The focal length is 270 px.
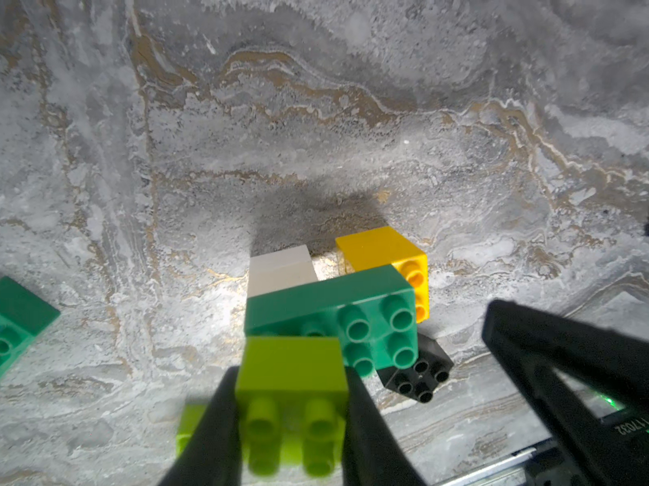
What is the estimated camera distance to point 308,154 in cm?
13.3

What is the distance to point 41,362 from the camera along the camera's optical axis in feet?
0.466

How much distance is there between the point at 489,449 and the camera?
246 millimetres

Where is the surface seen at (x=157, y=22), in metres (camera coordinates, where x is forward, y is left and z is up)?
(0.102, 0.069, 0.085)

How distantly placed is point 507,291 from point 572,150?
0.082 meters

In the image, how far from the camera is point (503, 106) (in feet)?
0.476

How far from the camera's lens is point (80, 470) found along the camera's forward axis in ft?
0.568

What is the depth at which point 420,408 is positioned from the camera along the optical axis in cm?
21.4

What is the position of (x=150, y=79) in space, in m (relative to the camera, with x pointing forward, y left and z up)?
(0.108, 0.076, 0.066)

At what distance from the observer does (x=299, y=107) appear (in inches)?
4.92

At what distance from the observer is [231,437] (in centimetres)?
6.9

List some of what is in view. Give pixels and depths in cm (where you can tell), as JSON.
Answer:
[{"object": "dark-green brick", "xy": [336, 311], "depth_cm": 10.3}, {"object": "lime brick", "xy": [291, 369], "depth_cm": 7.9}, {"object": "white brick", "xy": [280, 269]}, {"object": "yellow brick", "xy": [386, 252], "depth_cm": 13.4}]

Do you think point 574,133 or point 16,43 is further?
point 574,133

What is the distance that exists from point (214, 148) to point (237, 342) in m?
0.106

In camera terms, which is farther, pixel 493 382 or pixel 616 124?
pixel 493 382

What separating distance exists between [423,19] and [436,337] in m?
0.169

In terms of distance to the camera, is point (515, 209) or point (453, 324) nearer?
point (515, 209)

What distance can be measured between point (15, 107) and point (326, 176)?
0.460 ft
